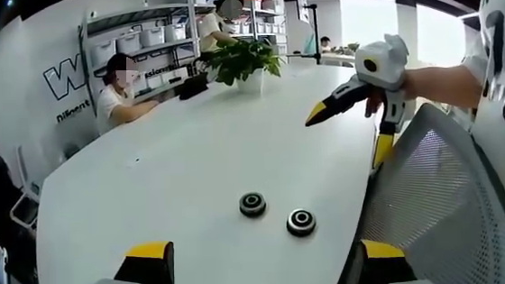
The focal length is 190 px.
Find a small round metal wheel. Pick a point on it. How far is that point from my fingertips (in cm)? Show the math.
Where the fingertips would meet: at (279, 248), depth ~ 11.6 cm
Small round metal wheel: at (300, 224), depth ~ 26.3 cm
Forward = object depth - fingertip depth = 26.3 - 11.6 = 14.7 cm
Right of the fingertips ~ 3.5 cm
Down from the fingertips ~ 3.6 cm
Straight-line distance = sqrt(forward**2 + right**2 + down**2) = sqrt(14.7**2 + 3.5**2 + 3.6**2) = 15.5 cm
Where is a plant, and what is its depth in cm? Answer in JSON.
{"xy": [236, 59], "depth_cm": 78.4}
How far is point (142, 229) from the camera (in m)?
0.276
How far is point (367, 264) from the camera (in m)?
0.076
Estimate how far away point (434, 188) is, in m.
0.188
